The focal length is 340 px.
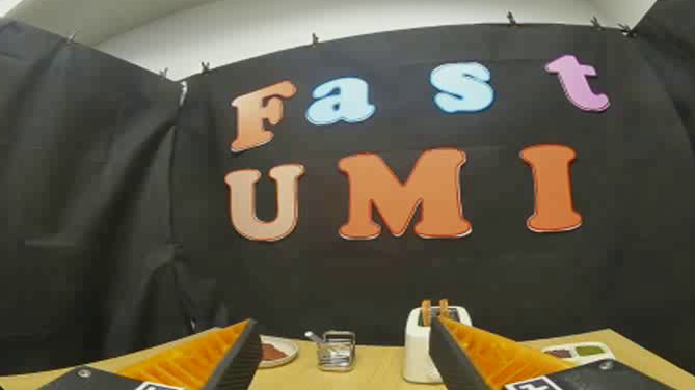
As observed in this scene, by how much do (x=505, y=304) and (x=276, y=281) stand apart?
27.34 inches

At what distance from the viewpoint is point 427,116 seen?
3.196ft

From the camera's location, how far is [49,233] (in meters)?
0.824

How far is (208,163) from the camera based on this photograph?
122.0 centimetres

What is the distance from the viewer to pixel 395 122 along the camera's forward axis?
1.005m

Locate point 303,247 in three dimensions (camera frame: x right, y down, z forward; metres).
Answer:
(-0.134, 0.185, 1.030)

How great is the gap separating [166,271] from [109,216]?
324mm

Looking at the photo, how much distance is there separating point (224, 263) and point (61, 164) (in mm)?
756

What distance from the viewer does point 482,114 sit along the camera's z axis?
0.918m

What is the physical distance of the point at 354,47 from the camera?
1.117 meters

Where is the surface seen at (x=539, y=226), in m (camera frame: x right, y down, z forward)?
(0.520, 0.093, 0.812)

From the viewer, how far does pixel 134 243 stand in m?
1.087

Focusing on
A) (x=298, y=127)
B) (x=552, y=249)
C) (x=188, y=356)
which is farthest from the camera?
(x=298, y=127)

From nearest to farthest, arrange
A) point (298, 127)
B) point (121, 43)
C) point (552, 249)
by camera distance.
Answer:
point (552, 249)
point (298, 127)
point (121, 43)

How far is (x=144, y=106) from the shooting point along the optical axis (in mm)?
1248

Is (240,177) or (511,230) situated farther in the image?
(240,177)

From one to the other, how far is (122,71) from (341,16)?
42.30 inches

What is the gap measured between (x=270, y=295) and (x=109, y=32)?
2.609m

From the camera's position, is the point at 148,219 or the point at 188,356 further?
the point at 148,219

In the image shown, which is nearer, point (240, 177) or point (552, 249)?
point (552, 249)

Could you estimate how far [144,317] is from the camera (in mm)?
1006

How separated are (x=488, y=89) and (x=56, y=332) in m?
1.707

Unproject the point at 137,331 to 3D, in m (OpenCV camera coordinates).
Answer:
(-0.755, 0.564, 0.966)
